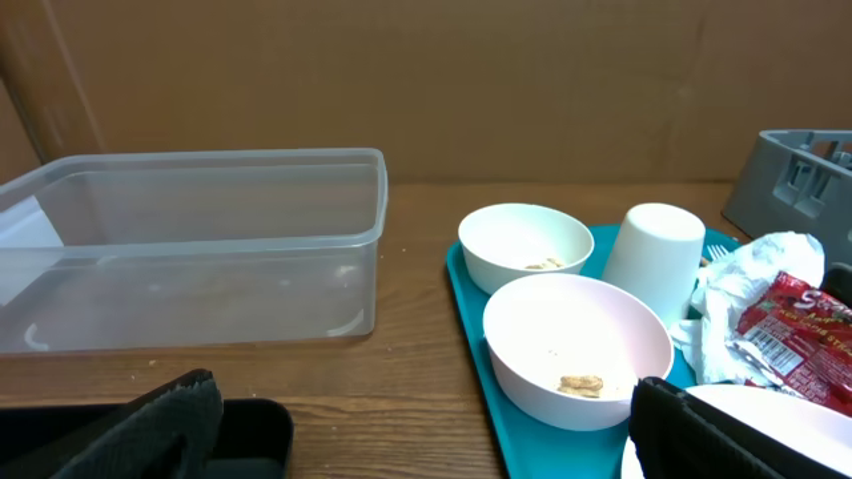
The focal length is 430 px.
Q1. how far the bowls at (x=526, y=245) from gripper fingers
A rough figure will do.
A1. About 15 inches.

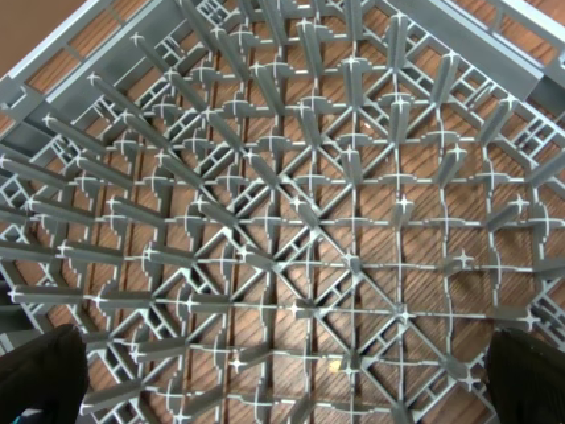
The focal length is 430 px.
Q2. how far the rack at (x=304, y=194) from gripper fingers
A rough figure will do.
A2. About 12 inches.

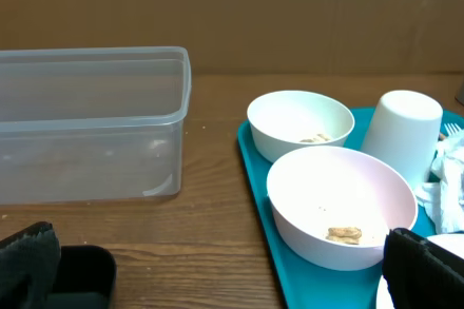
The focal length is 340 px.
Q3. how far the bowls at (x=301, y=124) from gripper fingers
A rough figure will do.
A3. About 14 inches.

